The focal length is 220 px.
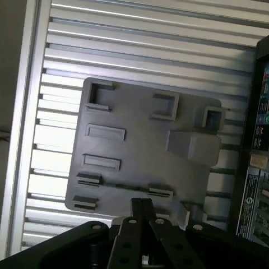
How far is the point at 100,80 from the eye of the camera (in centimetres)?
30.2

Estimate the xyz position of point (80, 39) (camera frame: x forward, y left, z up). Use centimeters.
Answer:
(34.4, 8.5, 15.0)

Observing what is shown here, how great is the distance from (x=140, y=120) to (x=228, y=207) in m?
0.202

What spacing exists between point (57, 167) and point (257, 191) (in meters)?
0.310

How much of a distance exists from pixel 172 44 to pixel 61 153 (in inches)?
9.71

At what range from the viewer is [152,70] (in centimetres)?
35.1

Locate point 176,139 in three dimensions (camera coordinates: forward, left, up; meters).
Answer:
(0.287, -0.053, -0.006)

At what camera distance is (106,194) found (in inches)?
13.43

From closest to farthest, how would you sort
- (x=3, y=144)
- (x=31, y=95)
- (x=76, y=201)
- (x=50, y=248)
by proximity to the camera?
(x=50, y=248) < (x=76, y=201) < (x=31, y=95) < (x=3, y=144)

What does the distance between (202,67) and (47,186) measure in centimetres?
31.2

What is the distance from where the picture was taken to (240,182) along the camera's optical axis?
13.66 inches

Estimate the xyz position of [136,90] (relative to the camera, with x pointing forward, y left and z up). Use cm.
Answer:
(34.1, -0.3, 6.7)

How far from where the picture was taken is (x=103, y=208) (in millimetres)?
342

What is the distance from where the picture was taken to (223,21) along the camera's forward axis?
356 mm

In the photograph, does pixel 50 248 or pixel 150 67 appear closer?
pixel 50 248

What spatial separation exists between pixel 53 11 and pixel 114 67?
0.431 ft

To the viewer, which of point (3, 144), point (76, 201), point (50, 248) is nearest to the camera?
point (50, 248)

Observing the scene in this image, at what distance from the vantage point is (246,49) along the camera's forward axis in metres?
0.358

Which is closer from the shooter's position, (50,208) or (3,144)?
(50,208)

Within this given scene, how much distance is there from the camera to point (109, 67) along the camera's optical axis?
347mm

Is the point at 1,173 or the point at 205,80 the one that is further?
the point at 1,173

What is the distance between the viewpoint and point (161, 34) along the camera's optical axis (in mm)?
351

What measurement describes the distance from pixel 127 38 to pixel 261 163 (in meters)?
0.272
